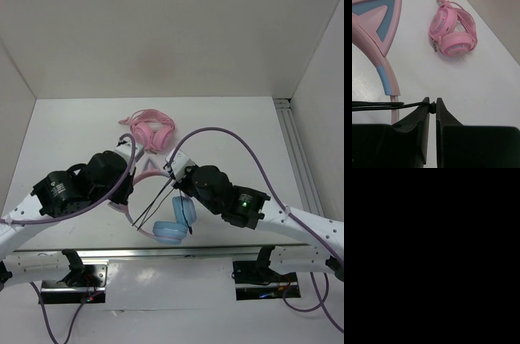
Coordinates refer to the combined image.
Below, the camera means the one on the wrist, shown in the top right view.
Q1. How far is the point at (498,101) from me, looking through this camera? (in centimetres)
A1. roughly 51.6 cm

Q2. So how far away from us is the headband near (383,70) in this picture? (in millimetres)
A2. roughly 102 mm

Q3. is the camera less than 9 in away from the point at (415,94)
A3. no

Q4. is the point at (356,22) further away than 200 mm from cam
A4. no

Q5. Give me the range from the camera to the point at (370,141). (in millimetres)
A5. roughly 31 mm

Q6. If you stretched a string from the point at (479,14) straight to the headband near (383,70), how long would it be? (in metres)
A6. roughly 0.640 m

